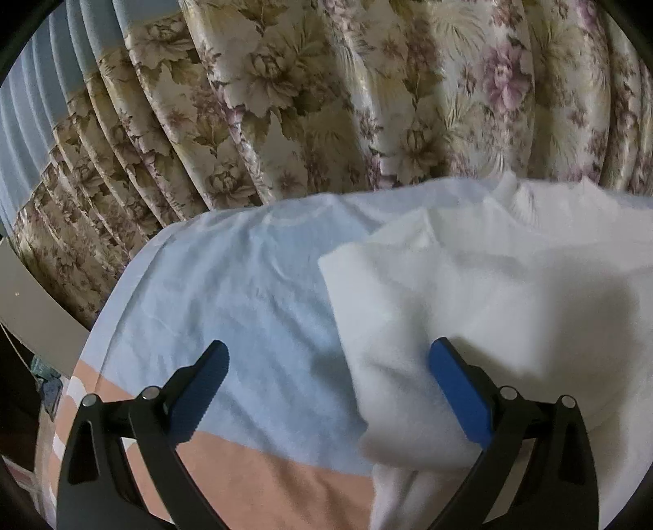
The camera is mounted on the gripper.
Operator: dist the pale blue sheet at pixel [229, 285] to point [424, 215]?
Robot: ~16.6 cm.
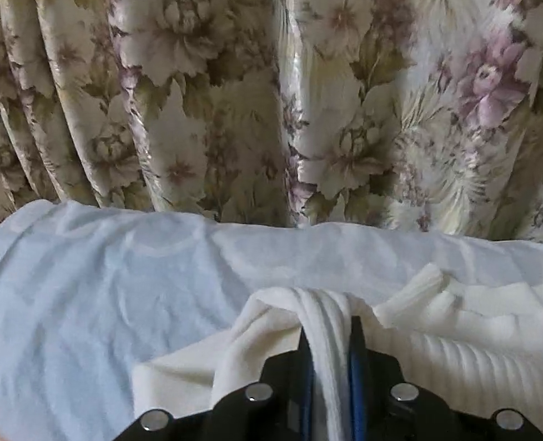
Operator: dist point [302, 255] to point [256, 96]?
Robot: ~31.9 cm.
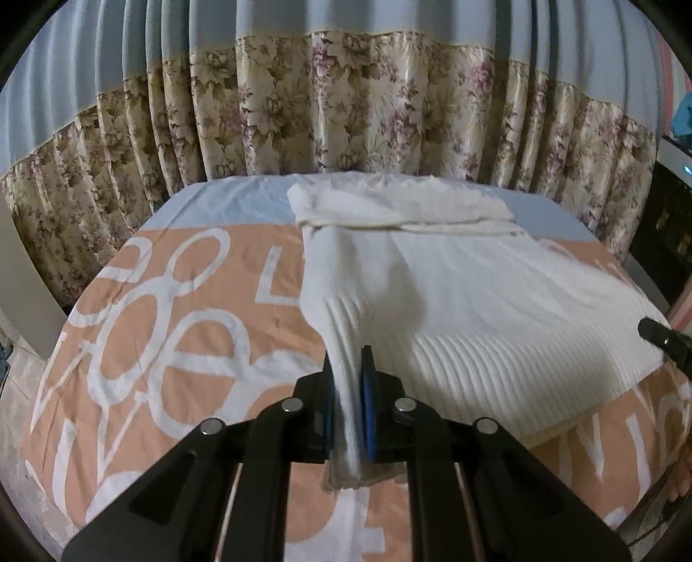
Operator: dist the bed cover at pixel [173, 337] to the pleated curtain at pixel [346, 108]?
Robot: ~72.6 cm.
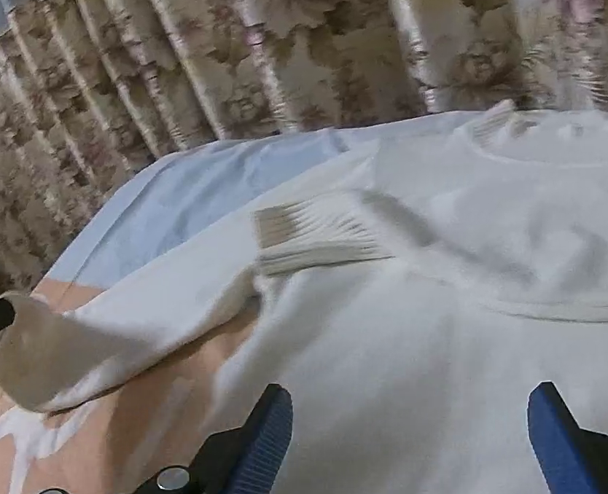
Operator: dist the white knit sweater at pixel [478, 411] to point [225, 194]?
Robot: ~32.6 cm.
